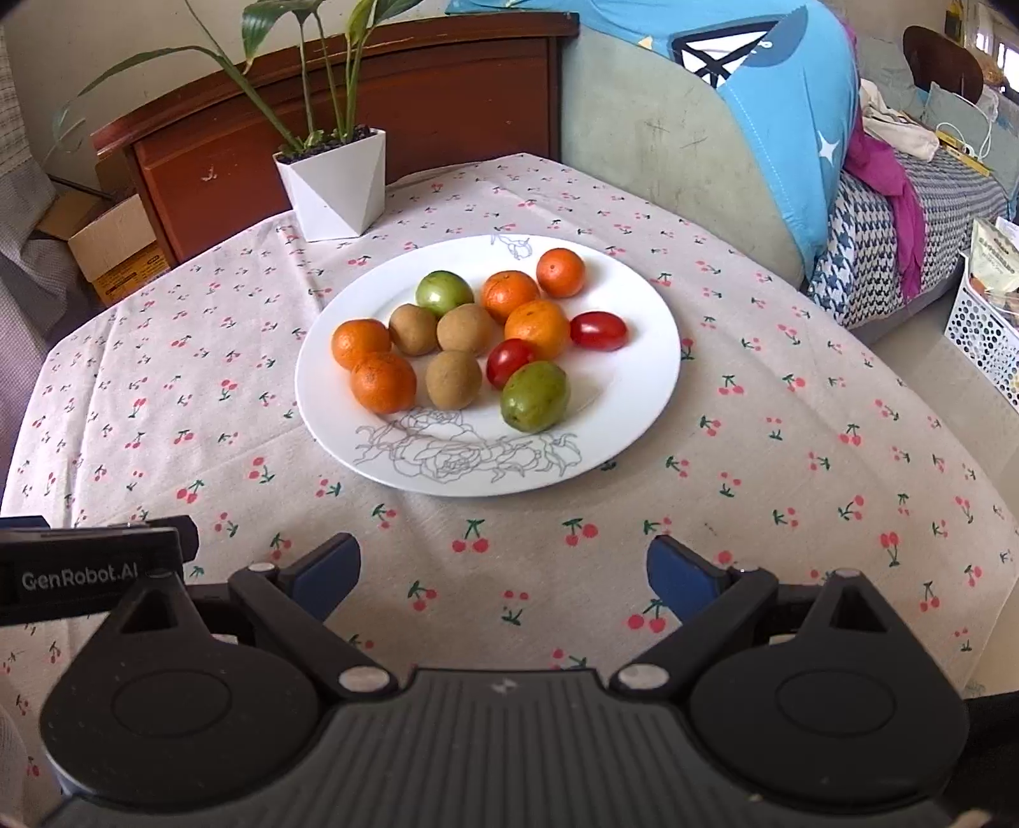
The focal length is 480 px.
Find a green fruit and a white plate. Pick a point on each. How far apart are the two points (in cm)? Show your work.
Green fruit: at (535, 395), depth ≈ 19.6 cm
White plate: at (465, 452), depth ≈ 20.1 cm
Difference across the image ≈ 3.8 cm
Depth difference = 20.1 - 19.6 = 0.5 cm
Total distance = sqrt(difference across the image^2 + depth difference^2) = sqrt(3.8^2 + 0.5^2) = 3.8 cm
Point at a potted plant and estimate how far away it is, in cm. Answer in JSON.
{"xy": [334, 174], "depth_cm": 32.3}
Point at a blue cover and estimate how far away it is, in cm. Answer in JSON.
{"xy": [790, 96], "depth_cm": 23.5}
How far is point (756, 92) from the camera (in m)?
0.255
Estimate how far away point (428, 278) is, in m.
0.252
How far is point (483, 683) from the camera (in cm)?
5.6
